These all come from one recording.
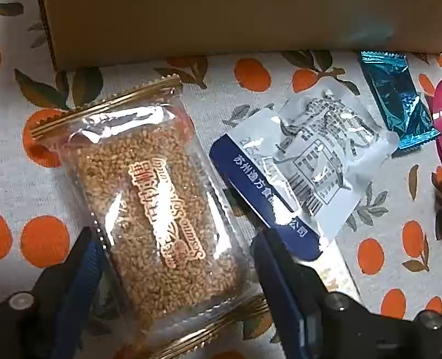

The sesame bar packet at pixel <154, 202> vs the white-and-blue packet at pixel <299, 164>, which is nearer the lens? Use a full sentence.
Looking at the sesame bar packet at pixel <154, 202> and the white-and-blue packet at pixel <299, 164>, the camera sits closer to the sesame bar packet.
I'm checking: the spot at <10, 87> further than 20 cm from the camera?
no
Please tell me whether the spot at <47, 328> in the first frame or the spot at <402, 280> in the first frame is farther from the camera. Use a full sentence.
Between the spot at <47, 328> in the first frame and the spot at <402, 280> in the first frame, the object deeper in the scene is the spot at <402, 280> in the first frame.
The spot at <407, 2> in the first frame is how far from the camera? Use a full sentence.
The spot at <407, 2> in the first frame sits 14.8 cm from the camera.
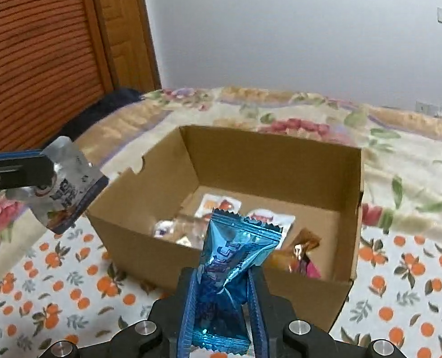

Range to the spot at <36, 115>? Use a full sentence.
Relative to the camera, the spot at <36, 115> sits at a depth of 72.0 cm.
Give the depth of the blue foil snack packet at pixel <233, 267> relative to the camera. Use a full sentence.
The blue foil snack packet at pixel <233, 267> appears at a camera distance of 11.7 cm.
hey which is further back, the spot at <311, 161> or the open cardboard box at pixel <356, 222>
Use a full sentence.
Comparing the open cardboard box at pixel <356, 222> and the spot at <311, 161>, the more distant object is the spot at <311, 161>.
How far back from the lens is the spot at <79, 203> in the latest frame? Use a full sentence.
The spot at <79, 203> in the latest frame is at a depth of 19.9 cm.
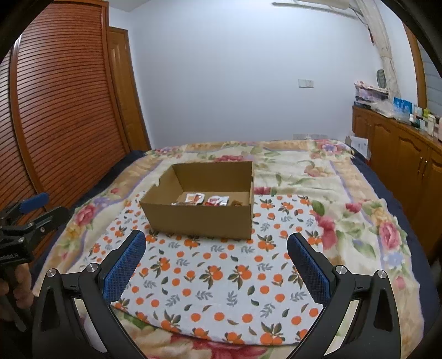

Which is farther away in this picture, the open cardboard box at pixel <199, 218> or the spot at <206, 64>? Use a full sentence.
Comparing how far the open cardboard box at pixel <199, 218> and the spot at <206, 64> are from the camera, the farther is the spot at <206, 64>.
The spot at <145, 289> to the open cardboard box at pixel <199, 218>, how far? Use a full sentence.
Measured point to point, the spot at <145, 289> and the open cardboard box at pixel <199, 218> are 23.4 cm apart.
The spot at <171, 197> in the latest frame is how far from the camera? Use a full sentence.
The camera is separated from the spot at <171, 197> in the latest frame by 60.6 cm.
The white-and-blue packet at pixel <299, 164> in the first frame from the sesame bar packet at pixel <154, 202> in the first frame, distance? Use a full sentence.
The real-world distance between the white-and-blue packet at pixel <299, 164> in the first frame and the sesame bar packet at pixel <154, 202> in the first frame is approximately 6.5 cm.
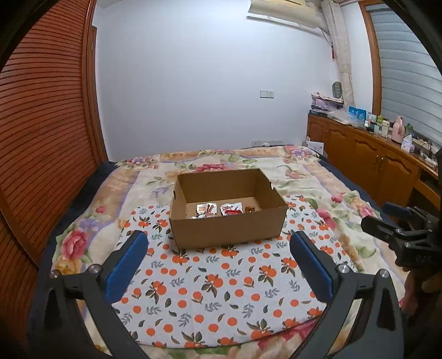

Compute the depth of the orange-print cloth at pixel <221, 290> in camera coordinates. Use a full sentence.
The depth of the orange-print cloth at pixel <221, 290> is 34.4 cm.
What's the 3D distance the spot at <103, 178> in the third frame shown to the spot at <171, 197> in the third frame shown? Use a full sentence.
In the real scene, the spot at <103, 178> in the third frame shown and the spot at <171, 197> in the third frame shown are separated by 53.3 cm, point to point.
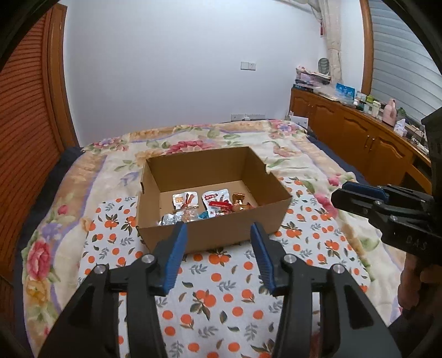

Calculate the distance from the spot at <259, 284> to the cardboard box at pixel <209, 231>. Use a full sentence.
The distance of the spot at <259, 284> from the cardboard box at pixel <209, 231> is about 15.5 cm.
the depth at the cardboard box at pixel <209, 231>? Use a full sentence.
Along the camera's viewing axis, the cardboard box at pixel <209, 231> is 31.1 cm out.
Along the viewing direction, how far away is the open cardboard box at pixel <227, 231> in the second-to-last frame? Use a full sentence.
As far as I can tell, the open cardboard box at pixel <227, 231> in the second-to-last frame is 43.1 cm from the camera.
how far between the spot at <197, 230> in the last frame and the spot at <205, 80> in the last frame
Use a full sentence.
Measured in 3D, the distance from the spot at <197, 230> in the last frame to the spot at <205, 80> in the last frame is 165.1 cm.
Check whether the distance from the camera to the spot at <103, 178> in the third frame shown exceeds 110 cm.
no
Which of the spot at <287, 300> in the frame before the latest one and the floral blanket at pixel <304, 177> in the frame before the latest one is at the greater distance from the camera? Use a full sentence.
Of the two, the spot at <287, 300> in the frame before the latest one and the floral blanket at pixel <304, 177> in the frame before the latest one, the farther is the floral blanket at pixel <304, 177> in the frame before the latest one.
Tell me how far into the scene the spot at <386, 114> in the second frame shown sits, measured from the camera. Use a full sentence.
Relative to the camera, the spot at <386, 114> in the second frame shown sits at a depth of 77.0 cm.
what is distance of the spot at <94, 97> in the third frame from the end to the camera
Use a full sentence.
Seen from the camera, the spot at <94, 97> in the third frame from the end lies at a depth of 73.4 cm.
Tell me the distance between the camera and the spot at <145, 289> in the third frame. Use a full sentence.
The distance between the lens and the spot at <145, 289> in the third frame is 33.2 cm.
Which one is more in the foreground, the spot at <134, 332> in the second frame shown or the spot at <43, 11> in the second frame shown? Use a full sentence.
Of the spot at <134, 332> in the second frame shown and the spot at <43, 11> in the second frame shown, nearest the camera position is the spot at <134, 332> in the second frame shown.
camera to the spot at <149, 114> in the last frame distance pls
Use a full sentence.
The camera sees the spot at <149, 114> in the last frame at a depth of 155.4 cm.
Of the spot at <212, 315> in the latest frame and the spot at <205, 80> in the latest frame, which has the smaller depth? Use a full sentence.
The nearer to the camera, of the spot at <212, 315> in the latest frame and the spot at <205, 80> in the latest frame, is the spot at <212, 315> in the latest frame.
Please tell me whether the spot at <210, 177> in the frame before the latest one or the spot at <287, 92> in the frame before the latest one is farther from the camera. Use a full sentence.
Of the pair the spot at <210, 177> in the frame before the latest one and the spot at <287, 92> in the frame before the latest one, the one farther out is the spot at <287, 92> in the frame before the latest one.
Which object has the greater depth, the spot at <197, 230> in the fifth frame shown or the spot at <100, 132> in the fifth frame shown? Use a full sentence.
Comparing the spot at <197, 230> in the fifth frame shown with the spot at <100, 132> in the fifth frame shown, the object at greater depth is the spot at <100, 132> in the fifth frame shown.
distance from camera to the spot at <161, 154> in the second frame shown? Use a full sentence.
The spot at <161, 154> in the second frame shown lies at roughly 44.2 cm from the camera.
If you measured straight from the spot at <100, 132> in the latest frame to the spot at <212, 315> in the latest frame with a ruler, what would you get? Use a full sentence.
The 3D distance between the spot at <100, 132> in the latest frame and the spot at <212, 315> in the latest frame comes to 196.2 cm.
